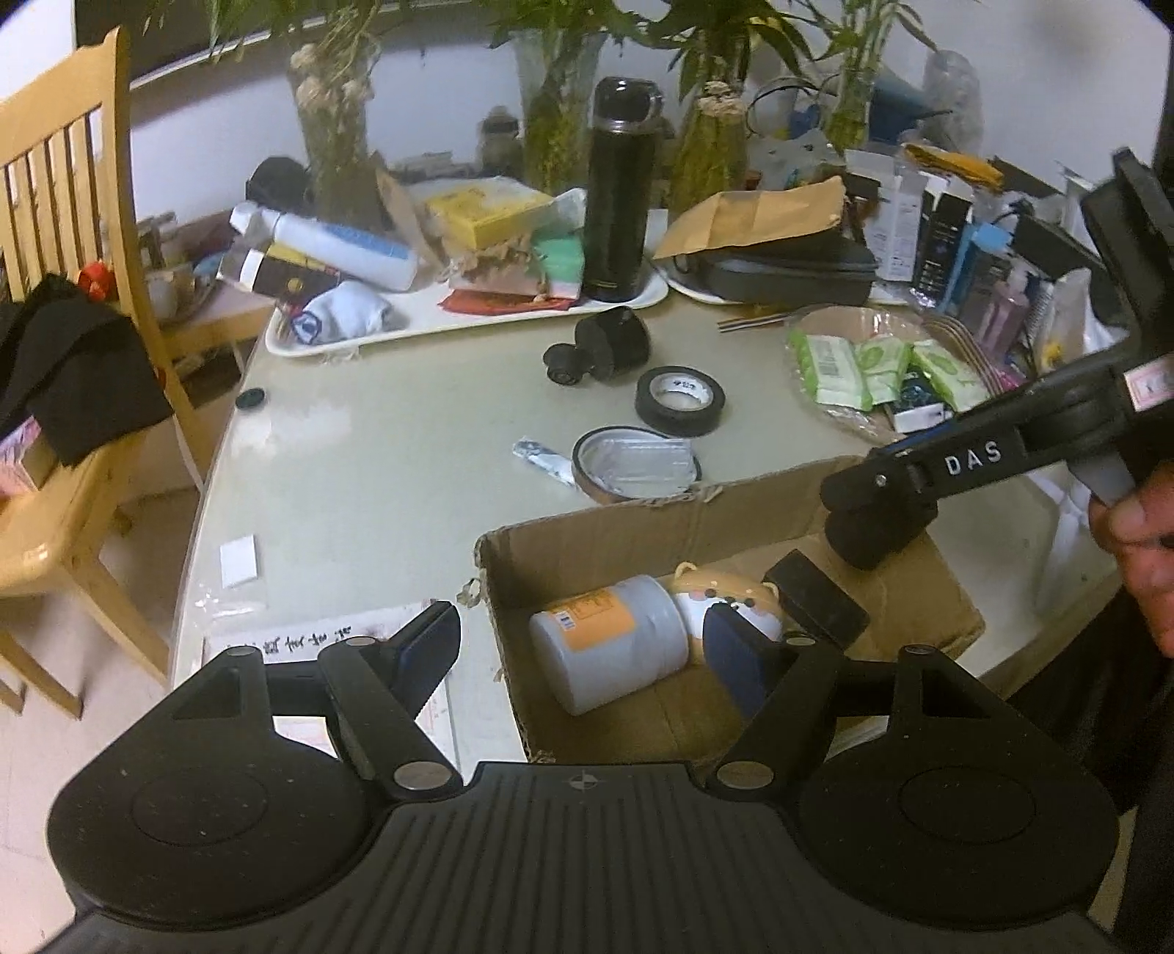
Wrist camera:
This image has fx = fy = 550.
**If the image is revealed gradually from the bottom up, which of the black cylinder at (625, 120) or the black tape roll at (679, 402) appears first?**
The black tape roll

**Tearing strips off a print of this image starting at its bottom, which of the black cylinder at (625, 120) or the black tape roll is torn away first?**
The black tape roll

